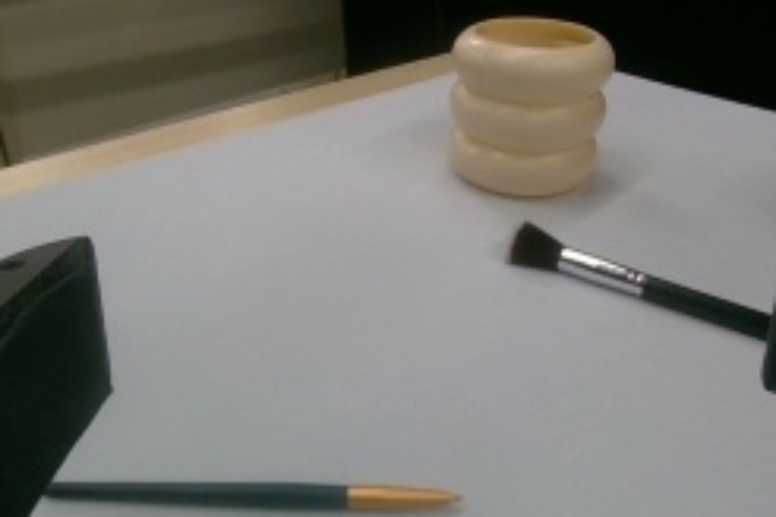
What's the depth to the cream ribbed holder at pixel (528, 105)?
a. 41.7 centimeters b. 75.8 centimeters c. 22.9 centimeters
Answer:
a
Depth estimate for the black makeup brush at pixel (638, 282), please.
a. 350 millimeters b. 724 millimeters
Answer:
a
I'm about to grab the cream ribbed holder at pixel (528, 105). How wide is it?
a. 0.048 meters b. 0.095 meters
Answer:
b
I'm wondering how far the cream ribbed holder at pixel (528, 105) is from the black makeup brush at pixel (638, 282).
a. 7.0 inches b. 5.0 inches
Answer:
b
